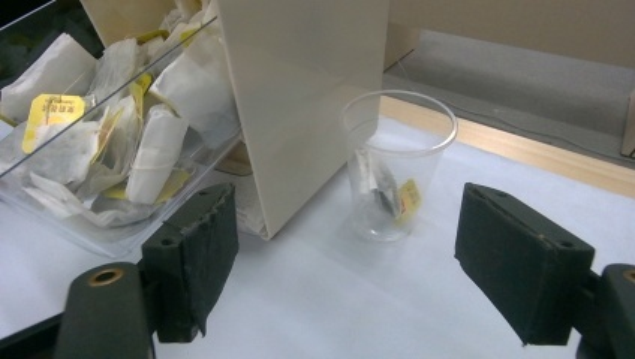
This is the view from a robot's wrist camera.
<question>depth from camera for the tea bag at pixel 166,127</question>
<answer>approx. 13.7 centimetres</answer>
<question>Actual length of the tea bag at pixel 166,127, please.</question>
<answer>approx. 4.1 centimetres</answer>
